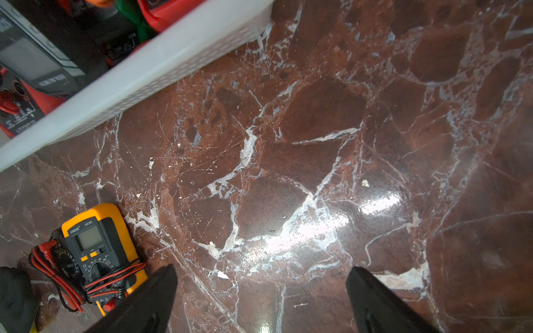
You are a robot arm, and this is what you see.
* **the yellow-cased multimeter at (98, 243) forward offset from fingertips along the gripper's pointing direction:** 4.5 inches
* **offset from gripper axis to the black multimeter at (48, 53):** left 4.8 inches, up 3.7 inches
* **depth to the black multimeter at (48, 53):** 4.2 inches
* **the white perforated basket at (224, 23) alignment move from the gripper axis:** left 0.6 inches, up 4.0 inches
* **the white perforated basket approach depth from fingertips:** 1.1 inches
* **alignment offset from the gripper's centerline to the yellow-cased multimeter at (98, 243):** left 8.5 inches, down 4.2 inches
